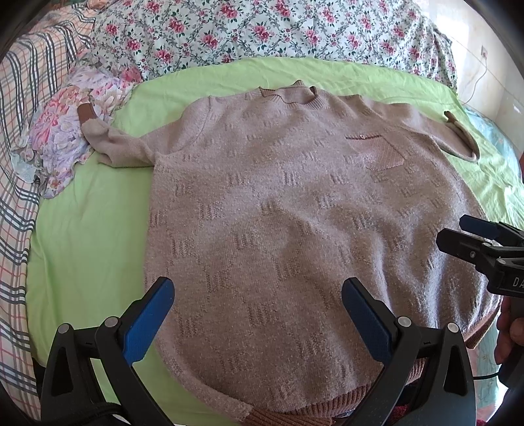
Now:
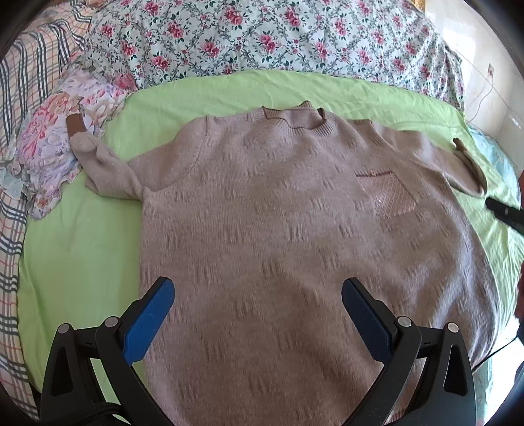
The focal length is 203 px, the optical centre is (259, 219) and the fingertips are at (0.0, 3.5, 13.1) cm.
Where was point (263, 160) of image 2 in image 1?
[260, 128]
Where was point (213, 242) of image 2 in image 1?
[216, 185]
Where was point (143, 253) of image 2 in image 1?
[154, 200]
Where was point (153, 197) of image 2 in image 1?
[163, 158]
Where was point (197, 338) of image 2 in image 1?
[200, 270]
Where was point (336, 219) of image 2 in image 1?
[327, 169]
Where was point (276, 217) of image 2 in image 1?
[272, 164]
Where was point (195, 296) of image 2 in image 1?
[199, 230]
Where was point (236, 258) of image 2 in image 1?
[237, 197]
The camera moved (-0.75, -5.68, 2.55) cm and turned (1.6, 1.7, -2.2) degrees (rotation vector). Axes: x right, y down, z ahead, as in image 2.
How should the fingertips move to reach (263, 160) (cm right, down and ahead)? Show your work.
Match in image 1: (260, 128)
Lens distortion: too large to triangulate
Estimated depth ≈ 29.1 cm
Right of the camera ≈ 0.5 cm
Down from the camera ≈ -8.7 cm
From the fingertips = (right, down, depth) - fingertips = (0.5, -8.7, 29.1) - (0.0, 3.5, 13.1) = (0.5, -12.2, 16.0) cm
Would the fingertips close on that exact spot? no
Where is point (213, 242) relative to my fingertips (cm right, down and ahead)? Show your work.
Match in image 1: (216, 185)
Lens distortion: small
Corrected for the turn = (216, 185) rotated by (-1.6, -1.7, 2.2) degrees = (211, 189)
Shift in y = 189 - 242 = -53 px
Pixels from centre = 189 - 219 = -30 px
Depth = (focal length × move down - pixels from centre × move ahead) / shift = (203 × (-5.68) - (-30) × 2.55) / (-53) = (-1153.04 - (-76.5)) / (-53) = -1076.54 / (-53) = 20.3 cm
Right of the camera ≈ -4.7 cm
Down from the camera ≈ 2.4 cm
From the fingertips = (right, down, depth) - fingertips = (-4.7, 2.4, 20.3) - (0.0, 3.5, 13.1) = (-4.7, -1.1, 7.2) cm
Would the fingertips close on that exact spot? no
